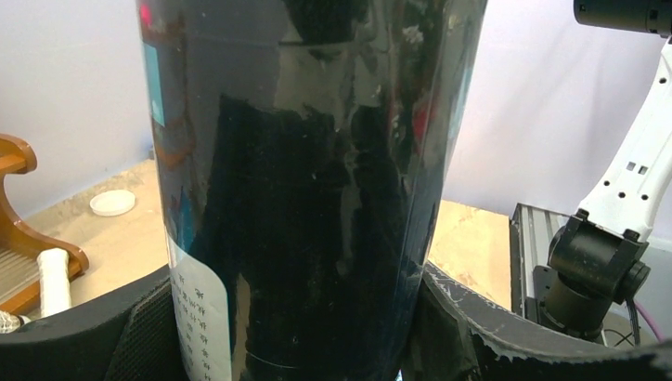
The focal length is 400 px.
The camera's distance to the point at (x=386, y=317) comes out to 9 cm.
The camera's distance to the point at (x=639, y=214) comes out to 40 cm.
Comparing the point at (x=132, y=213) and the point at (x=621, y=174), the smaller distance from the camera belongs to the point at (x=621, y=174).
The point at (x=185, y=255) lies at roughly 8 cm from the camera.
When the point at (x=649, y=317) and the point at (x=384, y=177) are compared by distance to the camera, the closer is the point at (x=384, y=177).
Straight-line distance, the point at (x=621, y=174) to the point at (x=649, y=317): 22 cm.
